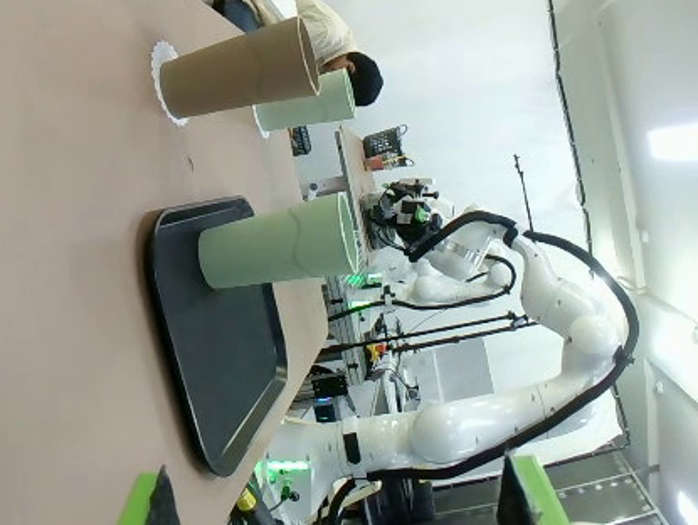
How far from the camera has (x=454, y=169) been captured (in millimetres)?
3679

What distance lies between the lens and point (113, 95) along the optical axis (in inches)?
19.60

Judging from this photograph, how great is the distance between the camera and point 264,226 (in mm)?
615

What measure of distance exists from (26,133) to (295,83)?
0.947 feet

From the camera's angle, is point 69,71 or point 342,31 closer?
point 69,71

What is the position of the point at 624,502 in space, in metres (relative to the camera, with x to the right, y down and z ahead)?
(2.048, 1.781, 3.970)

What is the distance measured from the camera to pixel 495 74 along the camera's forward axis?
3.540 meters

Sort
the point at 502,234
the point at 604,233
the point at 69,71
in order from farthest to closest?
1. the point at 604,233
2. the point at 502,234
3. the point at 69,71

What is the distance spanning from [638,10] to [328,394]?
2.916 m

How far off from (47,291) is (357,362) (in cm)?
250.5

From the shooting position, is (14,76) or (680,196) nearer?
(14,76)

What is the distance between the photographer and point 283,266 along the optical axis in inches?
24.20

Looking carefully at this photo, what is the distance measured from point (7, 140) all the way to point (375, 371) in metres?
2.674

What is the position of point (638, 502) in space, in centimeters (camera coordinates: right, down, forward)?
(214.7, 178.0, 393.5)

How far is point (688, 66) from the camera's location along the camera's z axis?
110.47 inches

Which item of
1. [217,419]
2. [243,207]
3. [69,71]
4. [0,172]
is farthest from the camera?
[243,207]

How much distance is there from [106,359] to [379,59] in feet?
10.969

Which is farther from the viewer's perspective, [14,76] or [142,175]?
[142,175]

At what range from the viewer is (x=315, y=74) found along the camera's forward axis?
0.641 metres

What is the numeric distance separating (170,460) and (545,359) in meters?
3.596

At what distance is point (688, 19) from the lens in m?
2.671

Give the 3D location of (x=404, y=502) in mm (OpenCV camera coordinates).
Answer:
(352, 1526, 3671)

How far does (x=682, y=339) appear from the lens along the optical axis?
3.414m
